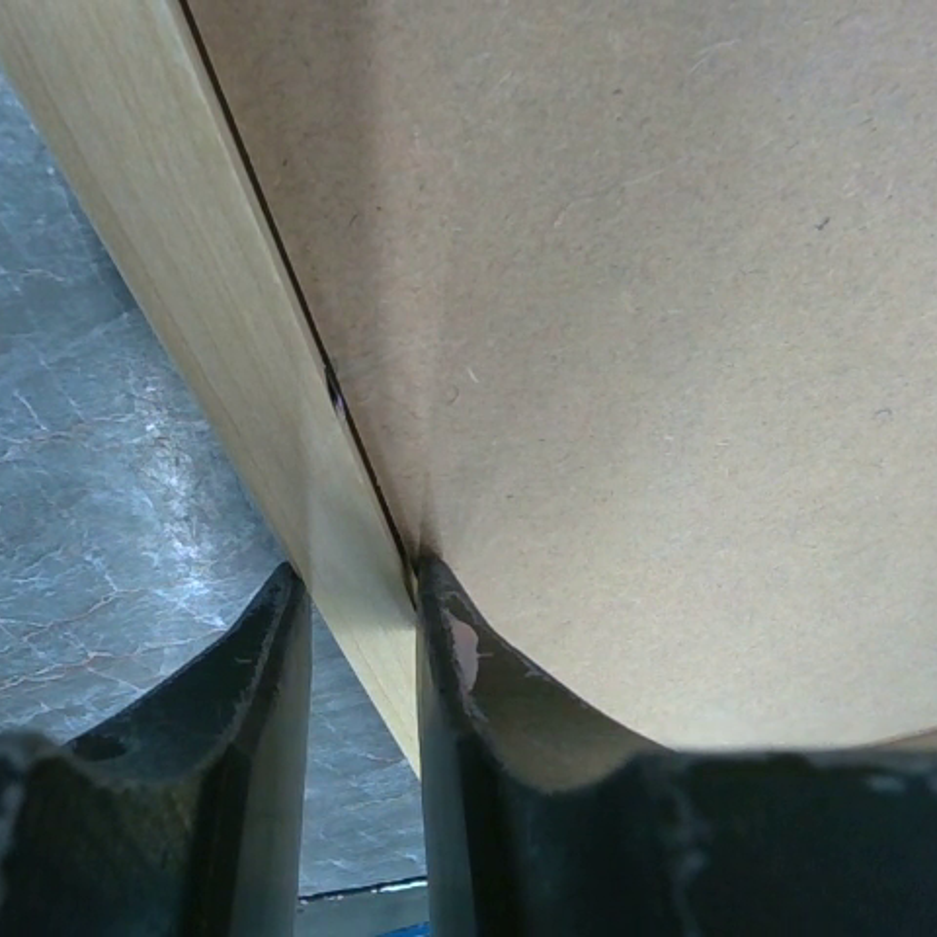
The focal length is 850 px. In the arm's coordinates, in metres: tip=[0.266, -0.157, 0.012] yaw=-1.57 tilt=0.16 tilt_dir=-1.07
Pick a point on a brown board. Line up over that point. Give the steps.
Brown board: at (734, 254)
Going straight down, the gripper lands at: (359, 562)
Error right in the picture ≈ 0.051 m
Error up in the picture ≈ 0.060 m
Picture right, in the arm's axes = (cos(yaw), sin(yaw)) = (cos(-1.57), sin(-1.57)) = (0.001, -1.000)
Picture up, in the arm's axes = (-sin(yaw), cos(yaw)) = (1.000, 0.001)
Move = error right × picture right + error up × picture up = 0.051 × (0.001, -1.000) + 0.060 × (1.000, 0.001) = (0.060, -0.051) m
New position = tip + move = (0.266, -0.157) + (0.060, -0.051) = (0.326, -0.208) m
Distance to move = √(0.060² + (-0.051)²) = 0.079 m
Lined up already (within 0.02 m)? 0.079 ≥ 0.02, so no
